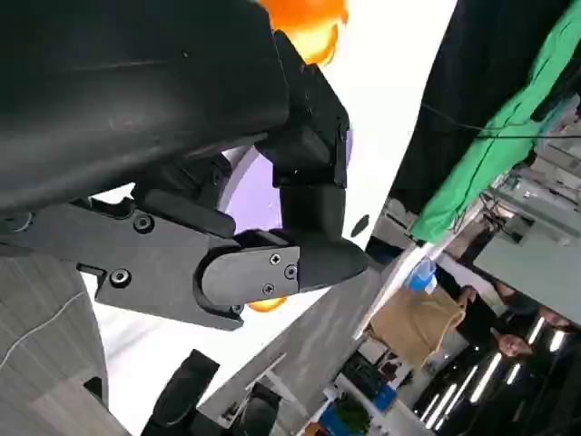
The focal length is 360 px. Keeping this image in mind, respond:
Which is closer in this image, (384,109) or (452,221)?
(384,109)

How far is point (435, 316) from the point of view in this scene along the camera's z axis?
1307 mm

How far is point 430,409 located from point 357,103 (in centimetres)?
586.1

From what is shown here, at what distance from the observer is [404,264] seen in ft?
3.603

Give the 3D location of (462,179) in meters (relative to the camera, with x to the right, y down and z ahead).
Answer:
(0.377, -0.091, 0.803)

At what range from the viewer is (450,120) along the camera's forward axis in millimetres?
741

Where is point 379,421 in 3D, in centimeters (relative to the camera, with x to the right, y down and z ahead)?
(124.7, 299.9, 523.1)

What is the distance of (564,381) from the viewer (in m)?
3.853

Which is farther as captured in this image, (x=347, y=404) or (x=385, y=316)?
(x=347, y=404)

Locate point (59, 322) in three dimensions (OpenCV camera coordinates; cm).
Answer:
(-82.1, 36.2, 123.1)

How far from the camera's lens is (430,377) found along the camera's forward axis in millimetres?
5459

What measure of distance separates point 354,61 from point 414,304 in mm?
1146

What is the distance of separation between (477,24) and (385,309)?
0.996m

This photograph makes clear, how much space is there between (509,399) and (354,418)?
82.66 inches

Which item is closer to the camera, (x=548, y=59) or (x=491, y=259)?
(x=548, y=59)

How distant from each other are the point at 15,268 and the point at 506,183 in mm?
1775

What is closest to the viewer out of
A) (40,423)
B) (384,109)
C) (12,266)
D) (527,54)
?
(384,109)

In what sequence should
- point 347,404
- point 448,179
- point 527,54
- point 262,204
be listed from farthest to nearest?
point 347,404 > point 448,179 > point 527,54 > point 262,204

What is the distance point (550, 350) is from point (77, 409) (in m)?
4.940

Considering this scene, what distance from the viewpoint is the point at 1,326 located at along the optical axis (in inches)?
42.30

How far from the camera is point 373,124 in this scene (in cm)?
50.0

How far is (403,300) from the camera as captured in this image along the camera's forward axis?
1.347 metres

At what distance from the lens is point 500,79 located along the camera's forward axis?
650 millimetres
